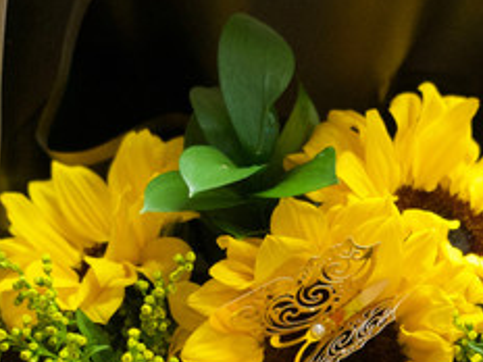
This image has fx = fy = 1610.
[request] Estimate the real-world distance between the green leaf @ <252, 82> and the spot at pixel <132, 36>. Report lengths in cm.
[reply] 6.3cm
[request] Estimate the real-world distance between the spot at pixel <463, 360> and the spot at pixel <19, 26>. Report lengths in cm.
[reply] 22.5cm
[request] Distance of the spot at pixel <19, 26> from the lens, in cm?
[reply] 65.0cm
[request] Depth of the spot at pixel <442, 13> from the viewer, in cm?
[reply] 68.8cm
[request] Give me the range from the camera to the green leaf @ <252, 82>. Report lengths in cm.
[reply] 65.6cm
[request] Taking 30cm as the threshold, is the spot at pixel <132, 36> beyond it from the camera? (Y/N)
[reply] Y
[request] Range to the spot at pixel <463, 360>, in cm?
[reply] 63.5cm
